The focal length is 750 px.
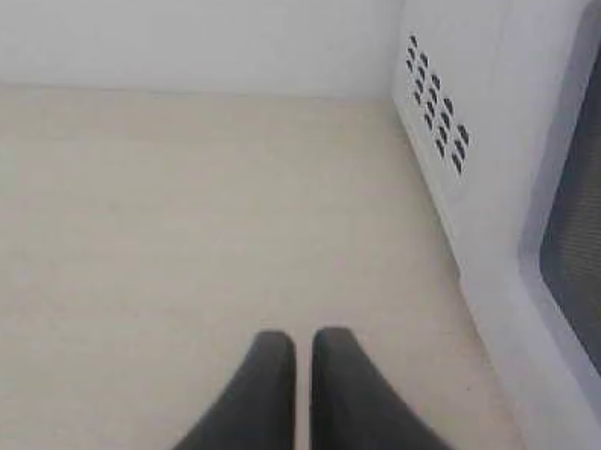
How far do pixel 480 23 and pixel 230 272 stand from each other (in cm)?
20.2

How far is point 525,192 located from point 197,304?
0.617 ft

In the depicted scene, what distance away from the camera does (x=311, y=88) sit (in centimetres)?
65.8

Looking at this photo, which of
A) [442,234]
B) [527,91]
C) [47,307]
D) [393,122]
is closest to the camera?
[527,91]

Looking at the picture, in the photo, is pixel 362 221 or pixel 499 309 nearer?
pixel 499 309

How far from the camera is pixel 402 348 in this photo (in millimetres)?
404

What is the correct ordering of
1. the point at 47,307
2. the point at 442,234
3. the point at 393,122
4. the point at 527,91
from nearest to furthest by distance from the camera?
the point at 527,91, the point at 47,307, the point at 442,234, the point at 393,122

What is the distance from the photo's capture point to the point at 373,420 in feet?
0.284

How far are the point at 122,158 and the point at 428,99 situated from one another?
227mm

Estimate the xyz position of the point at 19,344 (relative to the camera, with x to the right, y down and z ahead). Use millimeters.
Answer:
(-144, 61, 387)

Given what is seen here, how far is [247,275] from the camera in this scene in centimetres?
44.8

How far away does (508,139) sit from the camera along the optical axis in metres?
0.362

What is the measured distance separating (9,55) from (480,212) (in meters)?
0.432

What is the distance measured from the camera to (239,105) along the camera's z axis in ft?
2.128

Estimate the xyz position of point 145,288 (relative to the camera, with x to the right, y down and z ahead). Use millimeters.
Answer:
(-89, 36, 432)

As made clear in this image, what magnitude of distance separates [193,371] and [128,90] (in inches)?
13.72

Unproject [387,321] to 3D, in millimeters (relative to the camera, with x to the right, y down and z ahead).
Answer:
(49, 54, 422)

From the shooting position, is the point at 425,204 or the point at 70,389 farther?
the point at 425,204

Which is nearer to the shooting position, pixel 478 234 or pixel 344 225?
pixel 478 234

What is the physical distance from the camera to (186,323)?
410 millimetres

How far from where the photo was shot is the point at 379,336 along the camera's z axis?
411mm

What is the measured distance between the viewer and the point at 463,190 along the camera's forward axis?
417 millimetres

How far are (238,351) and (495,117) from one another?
179mm
